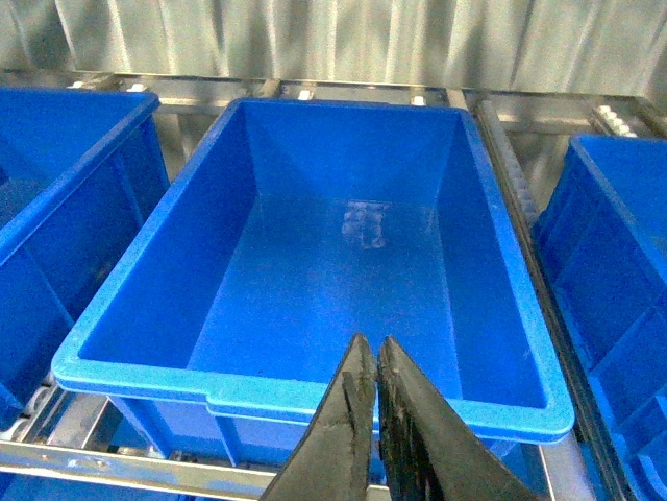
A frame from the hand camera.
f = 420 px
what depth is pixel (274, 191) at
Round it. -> Its depth is about 75cm.
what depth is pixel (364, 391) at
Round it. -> Its depth is about 8cm.
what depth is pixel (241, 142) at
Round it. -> Its depth is about 66cm.
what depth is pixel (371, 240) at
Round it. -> Its depth is about 67cm.
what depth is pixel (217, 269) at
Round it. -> Its depth is about 57cm.
